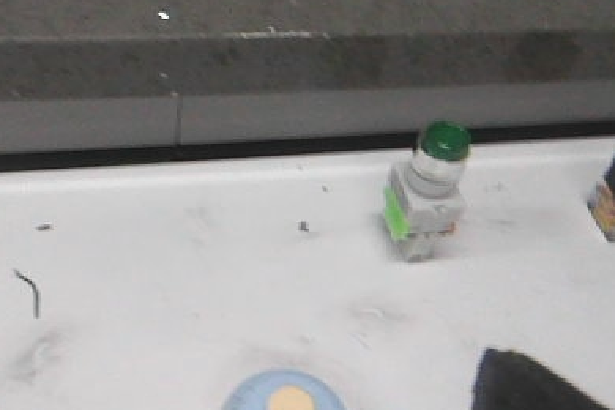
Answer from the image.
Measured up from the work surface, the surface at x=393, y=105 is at 36 millimetres.
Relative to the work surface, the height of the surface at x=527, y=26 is 94 millimetres.
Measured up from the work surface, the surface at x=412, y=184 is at 53 millimetres.
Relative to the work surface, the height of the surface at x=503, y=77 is 60 millimetres.
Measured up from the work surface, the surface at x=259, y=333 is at 0 millimetres.
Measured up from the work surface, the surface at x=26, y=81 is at 67 millimetres.
